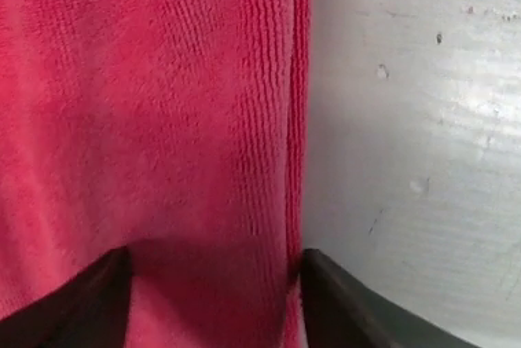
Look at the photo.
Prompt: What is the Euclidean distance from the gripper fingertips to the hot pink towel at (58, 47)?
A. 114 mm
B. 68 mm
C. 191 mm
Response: B.

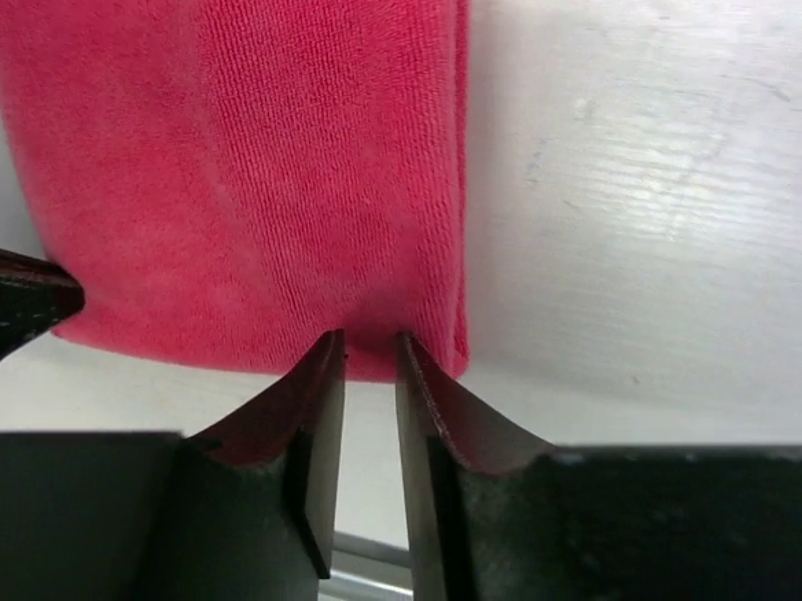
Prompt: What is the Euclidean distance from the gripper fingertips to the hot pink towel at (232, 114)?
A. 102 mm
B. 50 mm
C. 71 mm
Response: C.

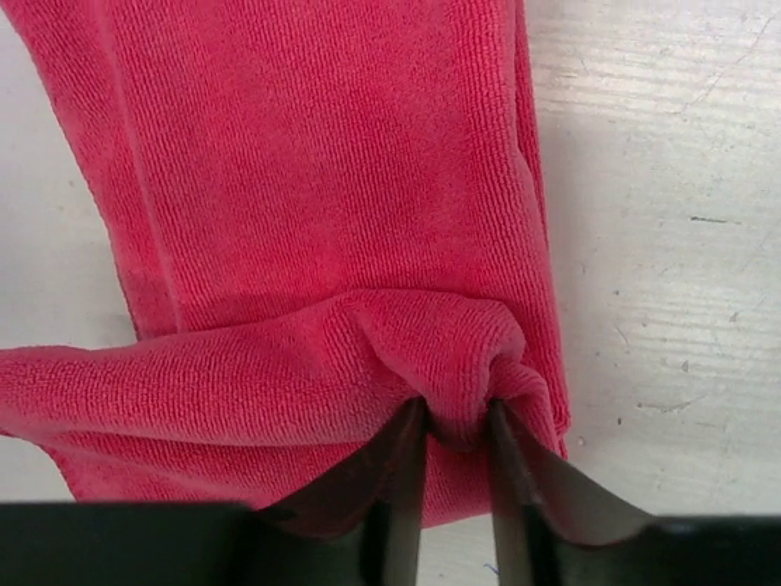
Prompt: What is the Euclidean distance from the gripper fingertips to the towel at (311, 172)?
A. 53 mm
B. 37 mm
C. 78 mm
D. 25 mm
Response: C.

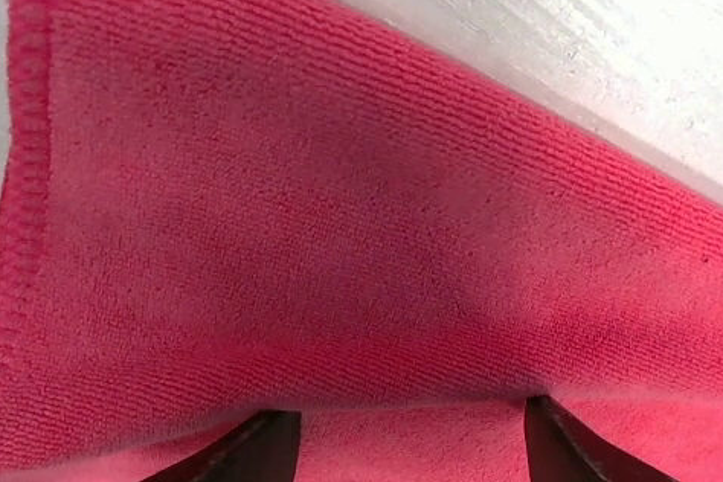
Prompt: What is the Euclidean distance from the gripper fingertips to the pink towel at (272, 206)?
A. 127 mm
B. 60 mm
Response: B.

